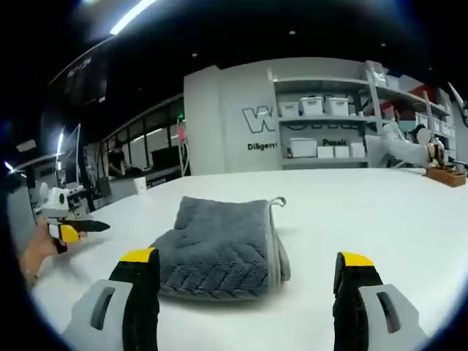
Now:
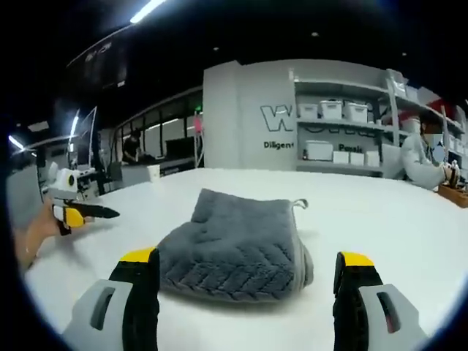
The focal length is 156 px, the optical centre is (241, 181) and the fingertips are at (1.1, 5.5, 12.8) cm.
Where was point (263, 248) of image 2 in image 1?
[236, 248]
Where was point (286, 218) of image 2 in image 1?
[261, 217]
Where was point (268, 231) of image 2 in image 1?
[244, 231]
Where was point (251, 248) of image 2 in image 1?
[225, 249]
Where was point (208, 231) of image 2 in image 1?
[188, 236]
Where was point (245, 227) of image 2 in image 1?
[222, 229]
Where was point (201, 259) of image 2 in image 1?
[181, 262]
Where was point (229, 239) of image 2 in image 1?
[208, 242]
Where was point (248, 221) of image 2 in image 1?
[226, 223]
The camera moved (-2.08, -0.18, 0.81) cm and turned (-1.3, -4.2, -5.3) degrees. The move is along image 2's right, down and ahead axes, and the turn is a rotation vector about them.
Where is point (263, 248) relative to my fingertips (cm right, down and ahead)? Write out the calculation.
Match in image 1: (236, 248)
Lens distortion: too large to triangulate
Estimated depth ≈ 13.8 cm
Right of the camera ≈ 2.2 cm
Down from the camera ≈ 6.5 cm
Offset = (right, down, depth) − fingertips = (2.2, 6.5, 13.8) − (1.1, 5.5, 12.8) = (1.1, 1.0, 1.0) cm
Between the fingers? maybe
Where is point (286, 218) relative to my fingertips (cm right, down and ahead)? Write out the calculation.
Match in image 1: (261, 217)
Lens distortion: too large to triangulate
Estimated depth ≈ 18.4 cm
Right of the camera ≈ 5.6 cm
Down from the camera ≈ 4.6 cm
Offset = (right, down, depth) − fingertips = (5.6, 4.6, 18.4) − (1.1, 5.5, 12.8) = (4.5, -0.9, 5.6) cm
Between the fingers? no
